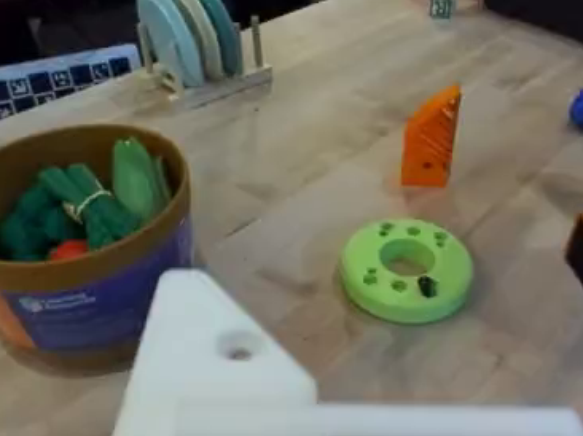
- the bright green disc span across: 87 mm
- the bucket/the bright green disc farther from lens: The bright green disc
